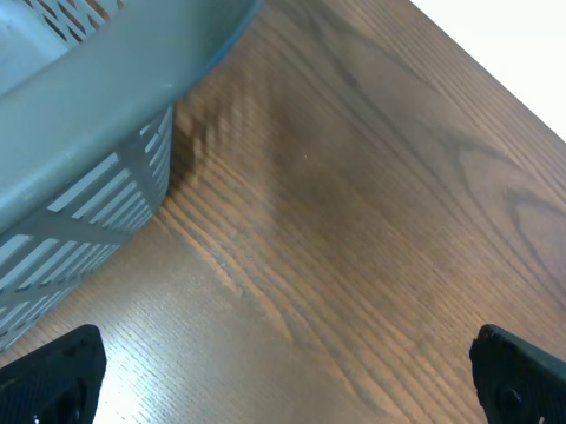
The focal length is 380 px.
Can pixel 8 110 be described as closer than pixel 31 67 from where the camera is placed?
Yes

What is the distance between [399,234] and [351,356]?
0.12 m

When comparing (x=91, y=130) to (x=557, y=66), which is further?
(x=557, y=66)

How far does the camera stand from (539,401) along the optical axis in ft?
0.22

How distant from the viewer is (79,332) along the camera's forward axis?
0.09 meters

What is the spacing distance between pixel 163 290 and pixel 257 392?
0.383 feet

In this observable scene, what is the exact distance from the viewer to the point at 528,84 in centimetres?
40.2

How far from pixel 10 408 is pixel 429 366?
35.1 cm

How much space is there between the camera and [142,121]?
0.290 ft

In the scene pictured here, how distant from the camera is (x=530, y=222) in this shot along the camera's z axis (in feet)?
1.29

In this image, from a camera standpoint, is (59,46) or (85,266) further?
(59,46)

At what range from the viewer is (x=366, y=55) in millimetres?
394

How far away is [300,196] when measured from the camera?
356mm

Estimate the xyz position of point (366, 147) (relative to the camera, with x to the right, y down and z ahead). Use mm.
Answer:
(82, -63, 376)

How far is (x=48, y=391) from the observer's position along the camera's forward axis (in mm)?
79

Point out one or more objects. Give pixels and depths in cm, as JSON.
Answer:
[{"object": "grey slatted basket", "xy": [24, 141], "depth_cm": 8.0}]

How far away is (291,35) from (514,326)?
0.36m

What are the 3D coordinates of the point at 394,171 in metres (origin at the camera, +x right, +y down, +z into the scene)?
(0.110, -0.040, 0.376)
